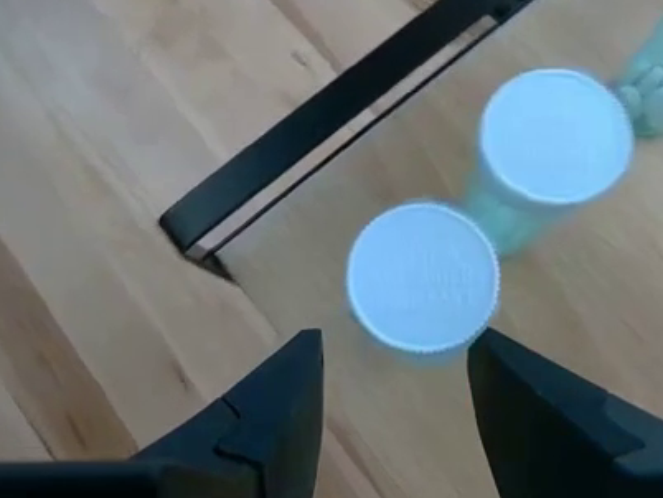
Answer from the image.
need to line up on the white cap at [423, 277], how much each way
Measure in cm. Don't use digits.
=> Zero centimetres to the right and two centimetres up.
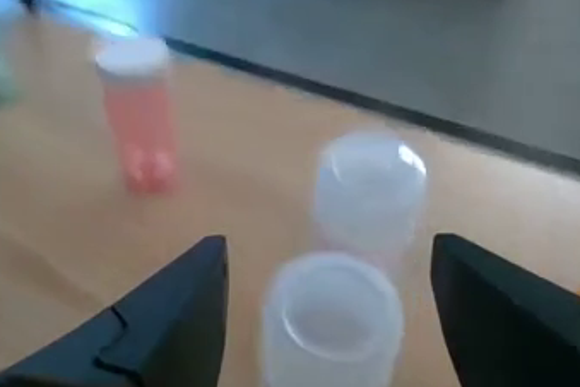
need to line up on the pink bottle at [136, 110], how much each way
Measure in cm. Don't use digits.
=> Six centimetres to the left and zero centimetres up.
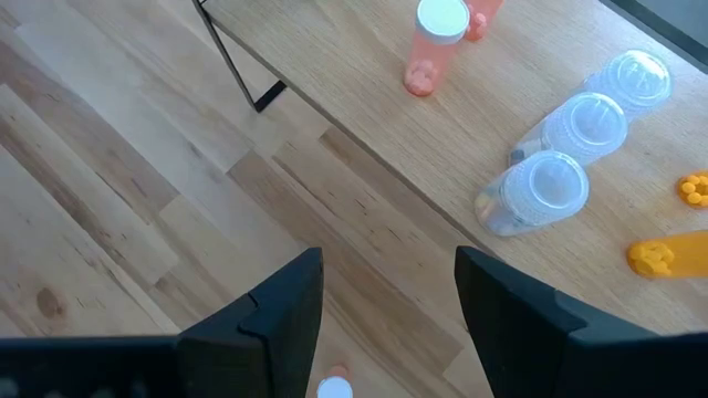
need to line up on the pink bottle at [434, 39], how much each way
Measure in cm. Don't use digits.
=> Three centimetres to the right and seven centimetres up.
